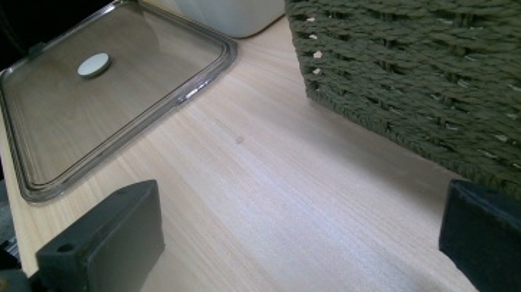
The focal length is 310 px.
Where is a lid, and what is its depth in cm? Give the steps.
Position in the image: (85, 92)
Endpoints: (12, 147), (185, 18)
Size in the image = √((185 − 12)² + (147 − 18)²) = 216 px
Actual size ≈ 20.4 cm
Distance from the camera = focal length × actual size ÷ size in the image = 310 × 20.4 ÷ 216 = 29.3 cm
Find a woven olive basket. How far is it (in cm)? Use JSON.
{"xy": [448, 74], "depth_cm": 11.4}
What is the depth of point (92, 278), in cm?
6.2
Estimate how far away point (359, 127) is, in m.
0.177
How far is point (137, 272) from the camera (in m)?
0.082
